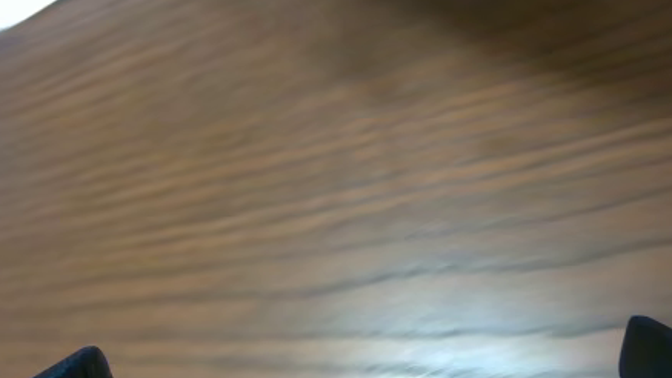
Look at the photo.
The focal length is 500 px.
what is distance of the surface at (243, 139) to the camera -> 20.2 cm
Which is the more faraway one, the surface at (660, 179) or the surface at (108, 49)? -> The surface at (108, 49)
which one closer to camera, the surface at (57, 151) or the surface at (531, 232)? -> The surface at (531, 232)
depth of the surface at (460, 28) -> 17.2 cm
Does the surface at (600, 29) sit beyond the 20 cm mark from the camera? Write 1 for yes and 0 for no. -> 0
Between the surface at (243, 139) and the surface at (460, 28), how far is it? -> 9.3 cm
